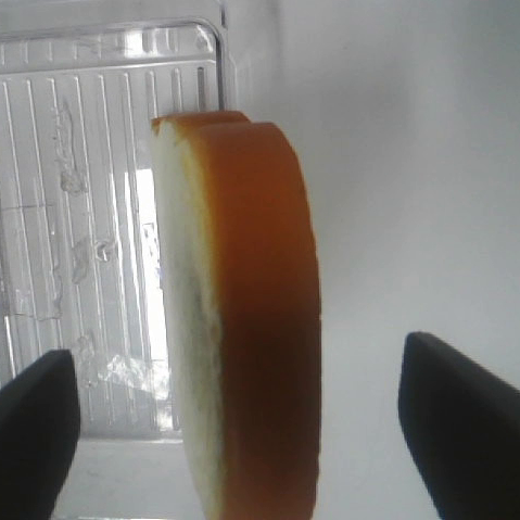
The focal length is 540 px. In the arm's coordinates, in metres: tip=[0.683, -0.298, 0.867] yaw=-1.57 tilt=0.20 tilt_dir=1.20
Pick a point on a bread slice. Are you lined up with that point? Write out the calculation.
Bread slice: at (239, 262)
Where the gripper would land: (228, 379)
Offset right in the picture ≈ 0.003 m
Offset up in the picture ≈ 0.030 m
Picture right, in the arm's axes = (cos(yaw), sin(yaw)) = (cos(-1.57), sin(-1.57)) = (0.001, -1.000)
Picture up, in the arm's axes = (-sin(yaw), cos(yaw)) = (1.000, 0.001)
Move = offset right · picture right + offset up · picture up = 0.003 · (0.001, -1.000) + 0.030 · (1.000, 0.001) = (0.030, -0.003) m
Target = tip + move = (0.683, -0.298) + (0.030, -0.003) = (0.713, -0.301) m
Distance to move = √(0.030² + (-0.003)²) = 0.030 m
Lined up (within 0.02 m)? 0.030 ≥ 0.02, so no
